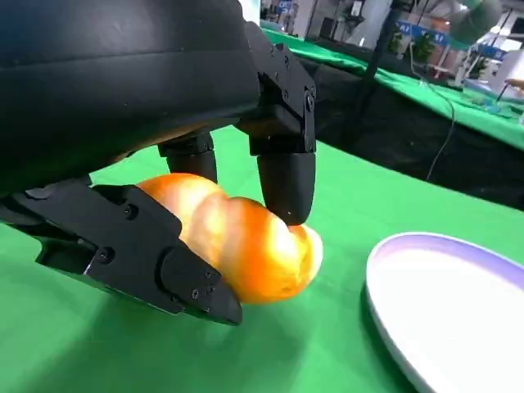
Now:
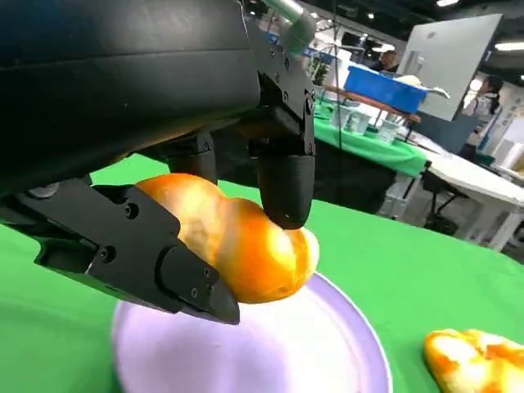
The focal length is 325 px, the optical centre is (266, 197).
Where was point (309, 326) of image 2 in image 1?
out of view
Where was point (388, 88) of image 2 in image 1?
out of view
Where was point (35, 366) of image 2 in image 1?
[302, 311]
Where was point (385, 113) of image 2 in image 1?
out of view
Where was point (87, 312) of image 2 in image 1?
[326, 276]
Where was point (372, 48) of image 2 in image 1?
out of view
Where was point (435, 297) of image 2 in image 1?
out of view
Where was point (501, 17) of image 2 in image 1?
out of view
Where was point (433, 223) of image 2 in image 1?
out of view
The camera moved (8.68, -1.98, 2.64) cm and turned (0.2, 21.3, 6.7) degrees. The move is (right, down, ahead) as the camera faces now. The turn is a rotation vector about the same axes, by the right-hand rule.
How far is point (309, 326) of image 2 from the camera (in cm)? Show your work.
Same point in image 1: out of view, so can't triangulate
Depth ≈ 27.2 cm
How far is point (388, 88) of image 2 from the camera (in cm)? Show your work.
Same point in image 1: out of view, so can't triangulate
Depth ≈ 95.4 cm
